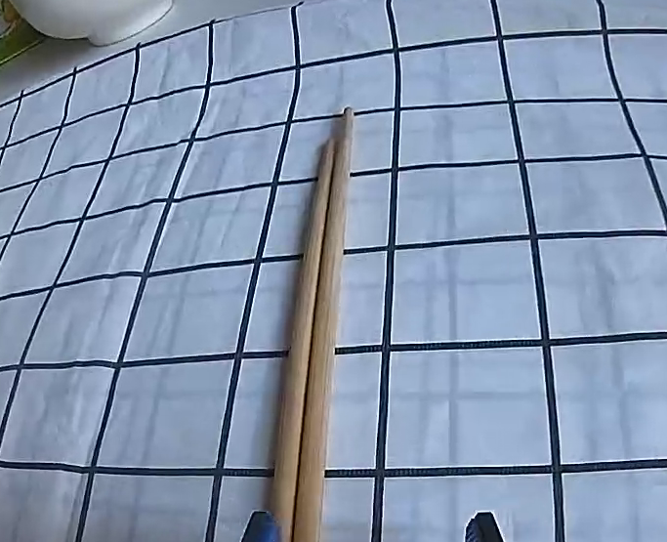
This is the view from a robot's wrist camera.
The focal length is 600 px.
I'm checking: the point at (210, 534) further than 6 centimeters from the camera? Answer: Yes.
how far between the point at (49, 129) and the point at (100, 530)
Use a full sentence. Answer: Between the point at (49, 129) and the point at (100, 530), the distance is 24.3 centimeters.
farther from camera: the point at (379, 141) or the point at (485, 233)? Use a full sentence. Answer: Out of the point at (379, 141) and the point at (485, 233), the one further from the camera is the point at (379, 141).
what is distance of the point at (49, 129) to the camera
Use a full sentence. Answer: Seen from the camera, the point at (49, 129) lies at a depth of 31.6 centimeters.
